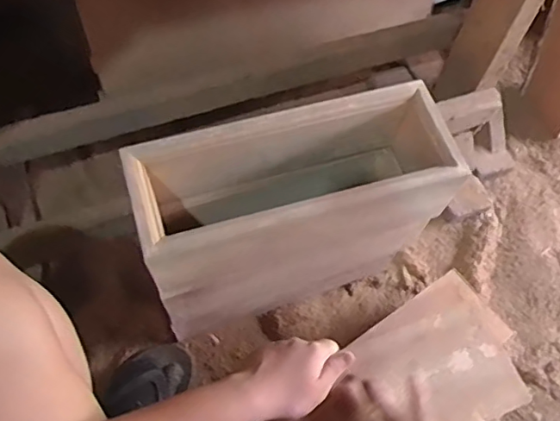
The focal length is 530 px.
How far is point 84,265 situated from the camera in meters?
0.781

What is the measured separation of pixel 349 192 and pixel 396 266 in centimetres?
41.0

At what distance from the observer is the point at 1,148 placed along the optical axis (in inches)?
31.44

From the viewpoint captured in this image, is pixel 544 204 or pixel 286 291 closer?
pixel 286 291

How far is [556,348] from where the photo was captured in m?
0.930

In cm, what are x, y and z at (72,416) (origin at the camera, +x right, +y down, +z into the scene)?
(-18.1, 17.9, 46.6)

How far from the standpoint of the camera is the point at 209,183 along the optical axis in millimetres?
731

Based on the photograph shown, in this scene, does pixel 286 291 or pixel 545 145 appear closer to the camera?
pixel 286 291

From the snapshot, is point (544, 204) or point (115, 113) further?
point (544, 204)

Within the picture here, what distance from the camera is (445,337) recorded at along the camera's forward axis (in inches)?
24.33

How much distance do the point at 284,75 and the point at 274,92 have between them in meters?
0.036

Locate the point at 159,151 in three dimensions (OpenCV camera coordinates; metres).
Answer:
(-0.144, -0.071, 0.640)

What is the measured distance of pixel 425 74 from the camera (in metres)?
1.193

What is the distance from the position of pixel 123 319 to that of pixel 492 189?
2.425 ft

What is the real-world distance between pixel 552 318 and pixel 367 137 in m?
0.511

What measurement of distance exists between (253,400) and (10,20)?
79.6cm

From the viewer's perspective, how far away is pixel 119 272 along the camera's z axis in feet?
2.616

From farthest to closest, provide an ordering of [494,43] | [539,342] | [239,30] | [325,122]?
[239,30] > [539,342] > [494,43] > [325,122]

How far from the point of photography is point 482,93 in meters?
0.902

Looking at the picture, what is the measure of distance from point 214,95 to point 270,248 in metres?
0.397

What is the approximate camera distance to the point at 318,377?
1.807 feet

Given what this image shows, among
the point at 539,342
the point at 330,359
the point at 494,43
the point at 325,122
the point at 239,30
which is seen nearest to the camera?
the point at 330,359

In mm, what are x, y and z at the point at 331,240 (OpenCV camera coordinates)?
(66, 38, 691)
